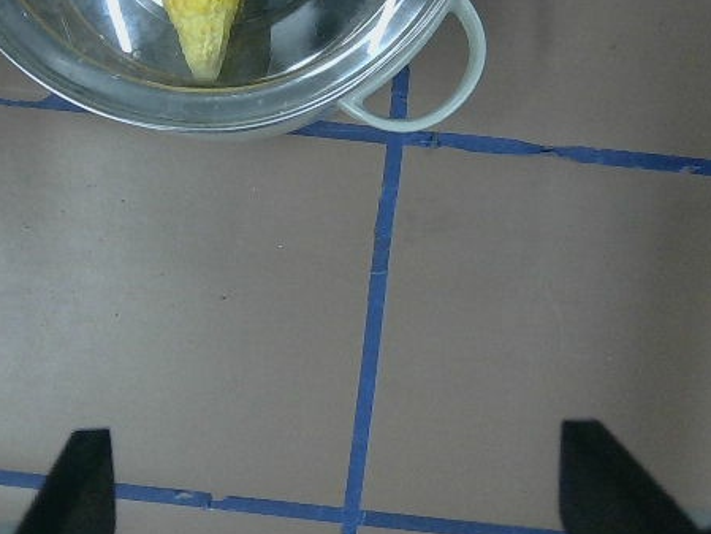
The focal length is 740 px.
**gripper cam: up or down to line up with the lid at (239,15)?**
up

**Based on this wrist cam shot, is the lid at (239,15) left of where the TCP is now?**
yes

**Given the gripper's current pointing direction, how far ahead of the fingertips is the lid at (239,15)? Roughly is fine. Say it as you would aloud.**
ten inches

